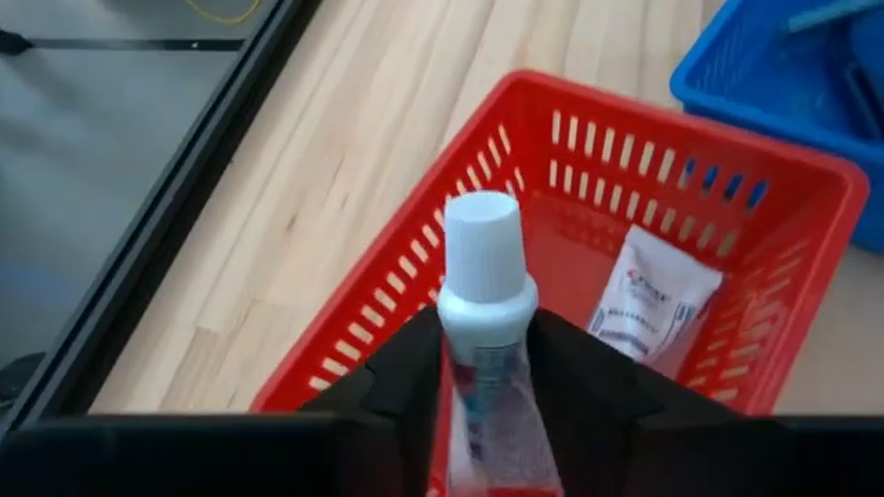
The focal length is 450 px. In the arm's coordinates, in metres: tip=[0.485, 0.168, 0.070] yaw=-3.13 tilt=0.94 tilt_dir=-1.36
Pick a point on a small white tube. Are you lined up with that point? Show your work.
Small white tube: at (482, 332)
Going straight down, the gripper lands at: (487, 330)
Error right in the picture: about 0.003 m
Error up in the picture: about -0.009 m
Picture right, in the arm's axes = (cos(yaw), sin(yaw)) = (cos(-3.13), sin(-3.13)) = (-1.000, -0.012)
Picture up, in the arm's axes = (-sin(yaw), cos(yaw)) = (0.012, -1.000)
Move = error right * picture right + error up * picture up = 0.003 * (-1.000, -0.012) + (-0.009) * (0.012, -1.000) = (-0.003, 0.009) m
New position = tip + move = (0.485, 0.168) + (-0.003, 0.009) = (0.482, 0.177) m
Distance to move = sqrt((-0.003)^2 + 0.009^2) = 0.009 m
Lined up (within 0.02 m)? 0.009 < 0.02, so yes
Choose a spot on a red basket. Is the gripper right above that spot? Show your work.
Red basket: at (718, 180)
Going straight down, the gripper lands at: (487, 330)
Error right in the picture: about 0.073 m
Error up in the picture: about 0.051 m
Picture right, in the arm's axes = (cos(yaw), sin(yaw)) = (cos(-3.13), sin(-3.13)) = (-1.000, -0.012)
Picture up, in the arm's axes = (-sin(yaw), cos(yaw)) = (0.012, -1.000)
Move = error right * picture right + error up * picture up = 0.073 * (-1.000, -0.012) + 0.051 * (0.012, -1.000) = (-0.072, -0.052) m
New position = tip + move = (0.485, 0.168) + (-0.072, -0.052) = (0.413, 0.116) m
Distance to move = sqrt((-0.072)^2 + (-0.052)^2) = 0.089 m
Lined up (within 0.02 m)? 0.089 >= 0.02, so no
